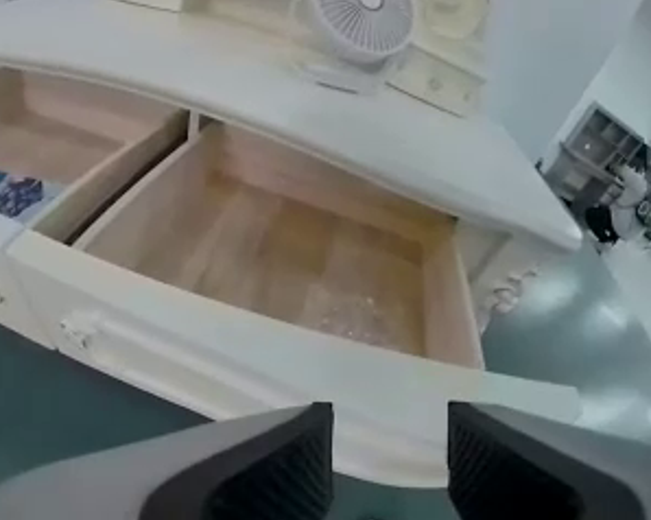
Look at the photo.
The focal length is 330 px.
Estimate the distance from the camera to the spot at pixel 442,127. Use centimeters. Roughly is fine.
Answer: Estimated at 44 cm.
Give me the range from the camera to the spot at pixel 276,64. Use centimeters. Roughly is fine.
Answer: Maybe 42 cm.
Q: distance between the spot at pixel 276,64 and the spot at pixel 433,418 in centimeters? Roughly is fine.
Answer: Roughly 46 cm in a straight line.
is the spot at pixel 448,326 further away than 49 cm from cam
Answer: No
